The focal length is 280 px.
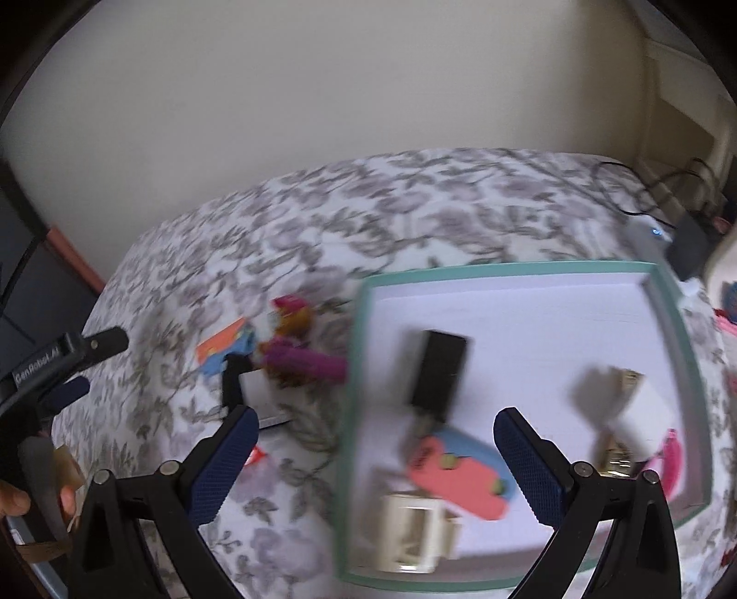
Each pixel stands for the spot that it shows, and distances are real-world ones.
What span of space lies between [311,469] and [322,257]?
8.57 inches

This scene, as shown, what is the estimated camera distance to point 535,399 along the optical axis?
0.17 metres

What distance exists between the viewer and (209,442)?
0.07 metres

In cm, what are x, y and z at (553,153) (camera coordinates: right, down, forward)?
(29.1, -27.7, 32.7)

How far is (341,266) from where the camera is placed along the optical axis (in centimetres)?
29.3

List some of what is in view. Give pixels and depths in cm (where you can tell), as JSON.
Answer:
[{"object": "purple stick", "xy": [306, 362], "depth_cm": 21.4}, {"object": "black block", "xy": [438, 373], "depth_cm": 16.6}, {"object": "pink-and-blue toy", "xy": [460, 479], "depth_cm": 14.5}, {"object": "pink band", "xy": [670, 460]}, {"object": "cream clip", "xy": [409, 529], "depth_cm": 13.7}, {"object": "teal-rimmed white tray", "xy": [515, 276], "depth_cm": 21.4}]

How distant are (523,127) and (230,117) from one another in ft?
1.76

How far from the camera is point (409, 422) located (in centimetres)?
19.2

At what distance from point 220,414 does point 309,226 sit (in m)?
0.25

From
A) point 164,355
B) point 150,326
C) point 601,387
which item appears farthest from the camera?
point 150,326

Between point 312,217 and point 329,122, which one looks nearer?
point 312,217

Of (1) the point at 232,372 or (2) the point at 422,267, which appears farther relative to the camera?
(2) the point at 422,267

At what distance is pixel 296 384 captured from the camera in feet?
0.77

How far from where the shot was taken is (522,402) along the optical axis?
177 mm

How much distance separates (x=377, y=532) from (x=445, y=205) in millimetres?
329

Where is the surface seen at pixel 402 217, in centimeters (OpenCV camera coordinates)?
(3.3, -12.4, 31.0)

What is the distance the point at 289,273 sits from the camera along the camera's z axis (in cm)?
31.1

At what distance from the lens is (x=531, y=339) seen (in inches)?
7.78
